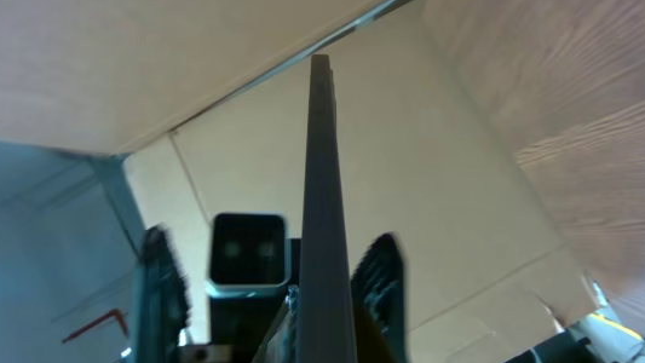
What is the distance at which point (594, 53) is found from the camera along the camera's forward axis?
0.466 m

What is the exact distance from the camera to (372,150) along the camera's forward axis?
86.0cm

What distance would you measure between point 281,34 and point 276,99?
0.598 ft

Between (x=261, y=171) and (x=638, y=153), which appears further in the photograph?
(x=261, y=171)

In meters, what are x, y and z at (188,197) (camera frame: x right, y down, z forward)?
(-0.306, 0.037, 0.914)

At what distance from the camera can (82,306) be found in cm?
308.4

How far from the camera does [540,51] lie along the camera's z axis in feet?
1.827

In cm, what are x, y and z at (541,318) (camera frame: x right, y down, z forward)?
(45.2, 28.3, 79.1)

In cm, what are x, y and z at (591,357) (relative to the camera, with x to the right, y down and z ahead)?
(193.4, 126.7, 274.5)

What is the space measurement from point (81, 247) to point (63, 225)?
8.84 inches

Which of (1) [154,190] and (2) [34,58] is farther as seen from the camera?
(1) [154,190]

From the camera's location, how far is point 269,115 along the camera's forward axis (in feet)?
2.951

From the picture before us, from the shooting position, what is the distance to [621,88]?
456 millimetres

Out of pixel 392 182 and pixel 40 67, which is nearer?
pixel 40 67

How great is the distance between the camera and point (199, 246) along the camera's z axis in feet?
2.967

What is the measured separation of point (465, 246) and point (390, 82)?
39.0cm

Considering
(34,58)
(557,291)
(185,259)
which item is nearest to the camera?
(34,58)

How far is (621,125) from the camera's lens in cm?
48.7

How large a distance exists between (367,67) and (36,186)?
10.631 feet

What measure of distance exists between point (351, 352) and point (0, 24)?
511 mm

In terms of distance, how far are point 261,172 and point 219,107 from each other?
18.3 centimetres

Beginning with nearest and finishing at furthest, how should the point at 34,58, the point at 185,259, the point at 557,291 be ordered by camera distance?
the point at 34,58
the point at 557,291
the point at 185,259

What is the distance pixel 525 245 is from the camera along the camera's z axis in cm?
80.3
